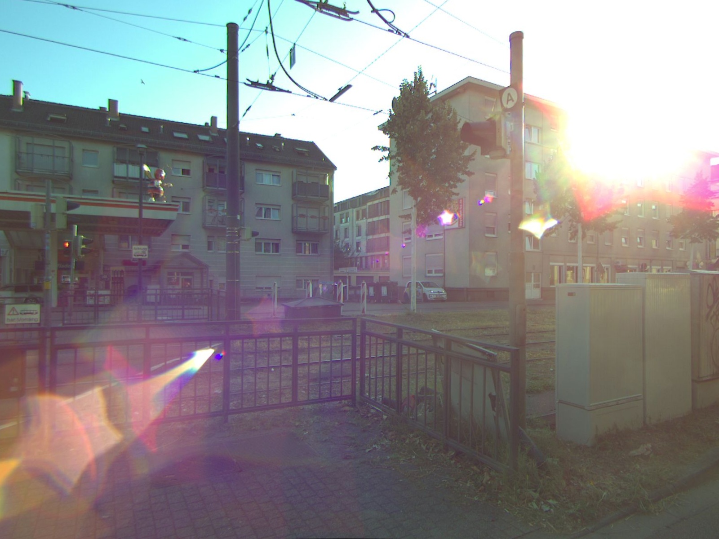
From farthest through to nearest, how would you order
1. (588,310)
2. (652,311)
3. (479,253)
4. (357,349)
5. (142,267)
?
(142,267) → (479,253) → (357,349) → (652,311) → (588,310)

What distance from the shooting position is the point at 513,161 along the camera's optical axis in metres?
3.85

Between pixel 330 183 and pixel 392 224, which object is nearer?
pixel 392 224

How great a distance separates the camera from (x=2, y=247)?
2992 cm

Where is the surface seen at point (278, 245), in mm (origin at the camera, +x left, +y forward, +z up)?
(7285, 39450, 2052)

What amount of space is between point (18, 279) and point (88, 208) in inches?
587

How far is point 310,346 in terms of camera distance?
9.15 meters

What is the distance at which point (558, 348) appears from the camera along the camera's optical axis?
3961 millimetres

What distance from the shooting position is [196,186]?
36.0 meters

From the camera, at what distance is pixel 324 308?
13196 mm

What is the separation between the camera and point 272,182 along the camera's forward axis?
129ft

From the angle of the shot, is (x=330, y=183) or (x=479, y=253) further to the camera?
(x=330, y=183)

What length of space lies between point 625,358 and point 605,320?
466mm

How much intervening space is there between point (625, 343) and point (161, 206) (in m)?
22.3

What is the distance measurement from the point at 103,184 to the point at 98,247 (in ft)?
15.1

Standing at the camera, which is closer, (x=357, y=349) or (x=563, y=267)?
(x=357, y=349)

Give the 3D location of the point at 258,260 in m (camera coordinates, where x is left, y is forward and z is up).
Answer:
(8.83, 38.42, 0.75)

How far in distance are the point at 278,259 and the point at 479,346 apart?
103 ft

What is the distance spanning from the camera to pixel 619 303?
403cm

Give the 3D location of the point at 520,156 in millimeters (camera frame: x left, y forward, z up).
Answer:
(-1383, 3868, 943)

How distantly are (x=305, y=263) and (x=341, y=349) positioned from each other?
1260 inches

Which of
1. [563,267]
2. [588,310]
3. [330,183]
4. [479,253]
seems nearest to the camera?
[588,310]

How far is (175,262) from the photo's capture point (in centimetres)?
3282
